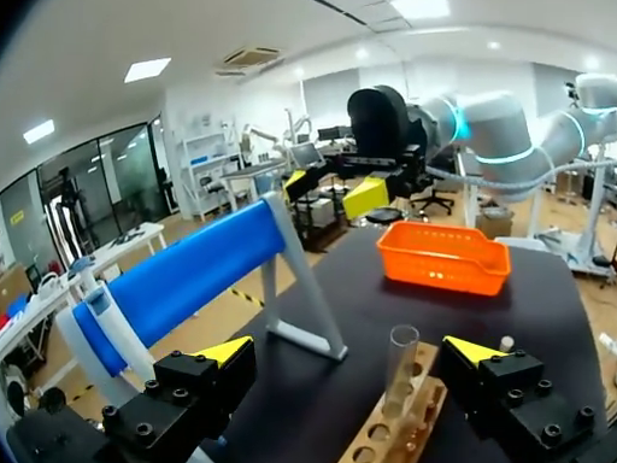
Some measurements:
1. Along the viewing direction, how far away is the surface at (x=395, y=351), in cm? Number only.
15.6
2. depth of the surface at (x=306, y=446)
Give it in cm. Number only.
24.7
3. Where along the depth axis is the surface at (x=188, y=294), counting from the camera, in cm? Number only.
23.0
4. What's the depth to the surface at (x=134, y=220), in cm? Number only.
464.4
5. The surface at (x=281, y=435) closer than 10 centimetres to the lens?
No.
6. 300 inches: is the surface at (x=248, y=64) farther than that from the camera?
No.
